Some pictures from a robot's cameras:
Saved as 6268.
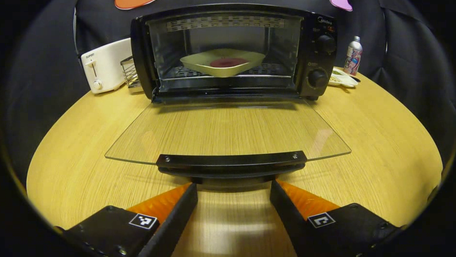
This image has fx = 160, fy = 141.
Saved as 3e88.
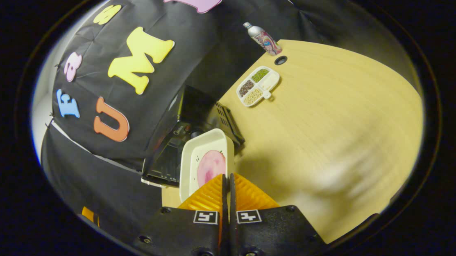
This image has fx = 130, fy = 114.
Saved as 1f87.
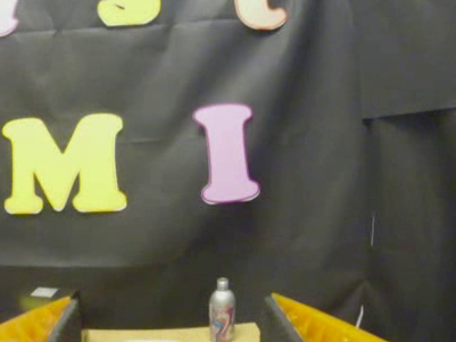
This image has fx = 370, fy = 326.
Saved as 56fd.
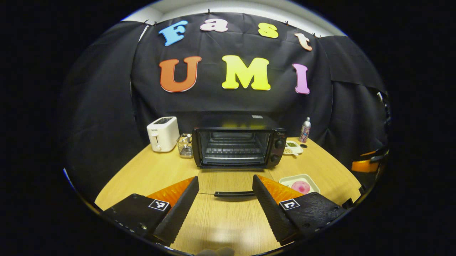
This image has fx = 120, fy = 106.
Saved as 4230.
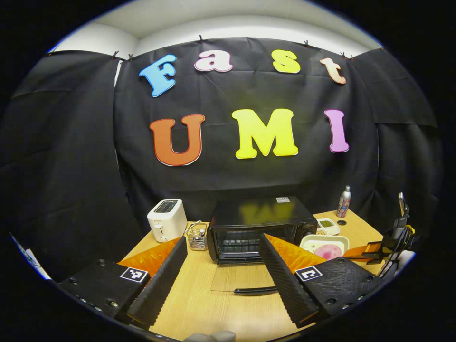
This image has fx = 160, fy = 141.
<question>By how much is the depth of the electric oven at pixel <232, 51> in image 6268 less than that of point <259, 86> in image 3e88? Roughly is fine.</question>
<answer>8 centimeters</answer>
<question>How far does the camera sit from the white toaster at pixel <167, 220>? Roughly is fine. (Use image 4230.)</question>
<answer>about 51 centimeters</answer>
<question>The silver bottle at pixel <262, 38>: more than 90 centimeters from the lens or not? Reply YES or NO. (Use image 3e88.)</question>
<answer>NO</answer>
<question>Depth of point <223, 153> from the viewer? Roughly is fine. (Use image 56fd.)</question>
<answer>about 45 centimeters</answer>
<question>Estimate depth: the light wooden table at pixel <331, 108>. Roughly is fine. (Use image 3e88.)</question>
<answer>about 20 centimeters</answer>
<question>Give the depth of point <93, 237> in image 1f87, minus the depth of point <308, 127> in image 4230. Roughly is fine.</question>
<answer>22 centimeters</answer>
